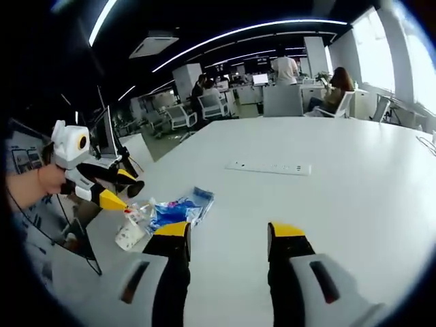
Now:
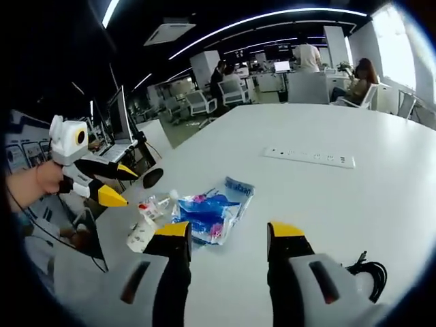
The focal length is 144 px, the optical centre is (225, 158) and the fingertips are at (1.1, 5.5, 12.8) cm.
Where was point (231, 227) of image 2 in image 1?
[194, 226]
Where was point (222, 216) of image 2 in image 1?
[185, 216]
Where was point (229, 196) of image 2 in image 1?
[195, 202]
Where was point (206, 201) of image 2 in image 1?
[177, 206]
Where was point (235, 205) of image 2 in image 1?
[197, 207]
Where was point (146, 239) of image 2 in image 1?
[130, 237]
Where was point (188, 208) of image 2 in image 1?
[162, 211]
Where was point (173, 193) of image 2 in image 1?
[151, 200]
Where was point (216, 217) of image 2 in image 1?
[182, 216]
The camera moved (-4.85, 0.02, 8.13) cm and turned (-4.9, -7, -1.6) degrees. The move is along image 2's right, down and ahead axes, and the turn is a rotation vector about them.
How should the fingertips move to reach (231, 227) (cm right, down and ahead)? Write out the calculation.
In image 1: (194, 226)
Lens distortion: too large to triangulate
Estimated depth ~ 26.6 cm
Right of the camera ~ 1.3 cm
Down from the camera ~ 13.9 cm
From the fingertips = (right, down, depth) - fingertips = (1.3, 13.9, 26.6) - (1.1, 5.5, 12.8) = (0.2, 8.4, 13.8) cm
Would closing now pinch that exact spot? no
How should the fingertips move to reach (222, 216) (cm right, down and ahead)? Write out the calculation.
In image 1: (185, 216)
Lens distortion: too large to triangulate
Estimated depth ~ 23.6 cm
Right of the camera ~ -0.5 cm
Down from the camera ~ 10.1 cm
From the fingertips = (right, down, depth) - fingertips = (-0.5, 10.1, 23.6) - (1.1, 5.5, 12.8) = (-1.6, 4.6, 10.8) cm
Would closing now pinch that exact spot? no
